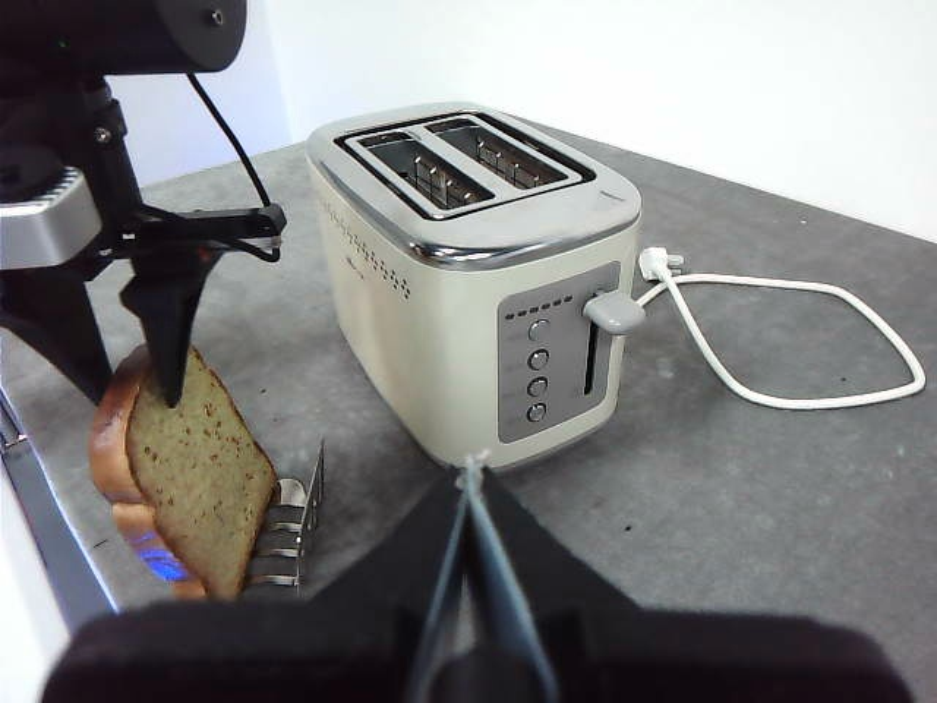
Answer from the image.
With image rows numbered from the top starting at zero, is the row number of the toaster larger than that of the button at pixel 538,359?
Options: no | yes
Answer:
no
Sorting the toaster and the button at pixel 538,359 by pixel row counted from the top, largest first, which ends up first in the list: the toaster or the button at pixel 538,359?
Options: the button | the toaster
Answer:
the button
